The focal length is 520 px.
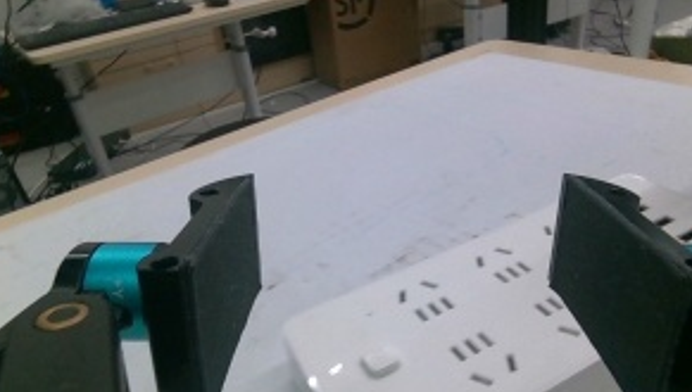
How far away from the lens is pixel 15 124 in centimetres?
244.9

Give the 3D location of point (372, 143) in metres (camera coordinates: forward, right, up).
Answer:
(0.440, 0.022, 0.044)

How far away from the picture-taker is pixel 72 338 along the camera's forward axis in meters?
0.06

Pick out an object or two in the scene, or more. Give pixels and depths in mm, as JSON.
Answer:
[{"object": "power strip", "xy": [476, 338], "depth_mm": 197}]

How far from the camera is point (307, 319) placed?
219 mm

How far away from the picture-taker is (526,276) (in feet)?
0.74

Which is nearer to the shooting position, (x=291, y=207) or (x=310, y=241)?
(x=310, y=241)

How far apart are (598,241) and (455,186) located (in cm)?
26.9

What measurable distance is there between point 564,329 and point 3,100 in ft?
9.14

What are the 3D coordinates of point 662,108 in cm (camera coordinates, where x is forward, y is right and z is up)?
(42.7, 26.7, 7.4)

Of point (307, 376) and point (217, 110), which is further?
point (217, 110)

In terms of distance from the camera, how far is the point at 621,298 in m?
0.09

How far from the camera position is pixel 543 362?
0.601 feet

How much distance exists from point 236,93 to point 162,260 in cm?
231.2

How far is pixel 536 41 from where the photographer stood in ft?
4.67

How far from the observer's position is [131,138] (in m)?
2.29

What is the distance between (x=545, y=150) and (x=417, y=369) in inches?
10.03

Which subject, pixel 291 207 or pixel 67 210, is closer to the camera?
pixel 291 207
